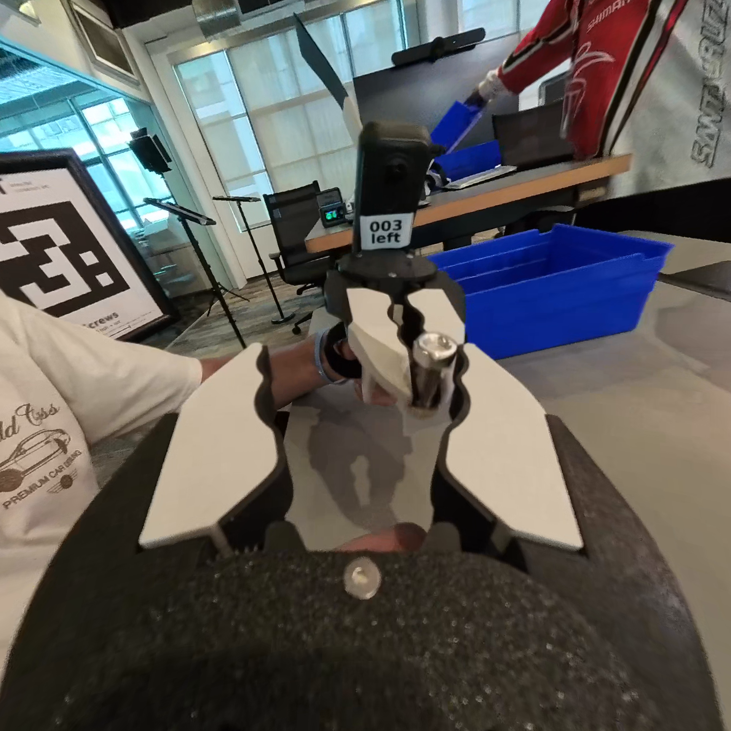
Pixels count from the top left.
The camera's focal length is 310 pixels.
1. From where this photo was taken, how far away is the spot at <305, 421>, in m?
0.382m
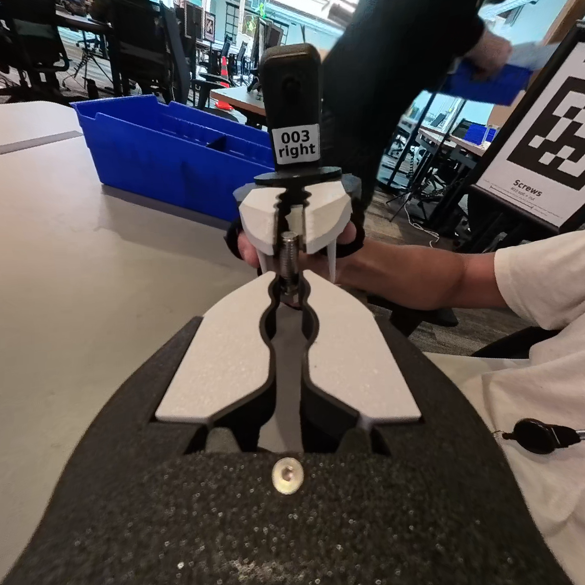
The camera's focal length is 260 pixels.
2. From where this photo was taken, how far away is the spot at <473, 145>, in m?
2.060m
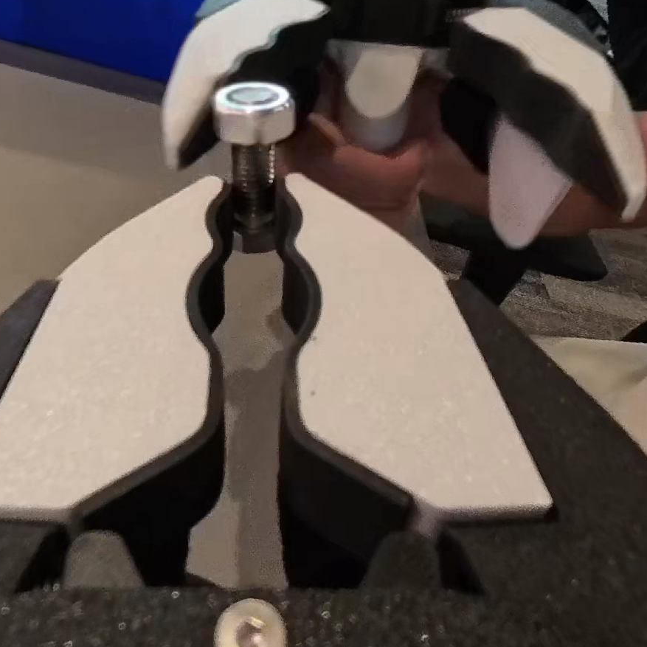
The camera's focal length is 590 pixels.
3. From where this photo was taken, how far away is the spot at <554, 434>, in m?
0.077m
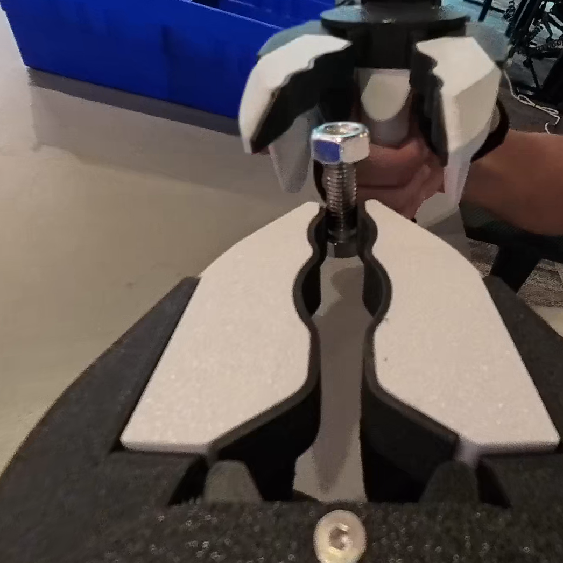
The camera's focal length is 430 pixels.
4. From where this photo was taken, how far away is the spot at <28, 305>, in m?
0.272m
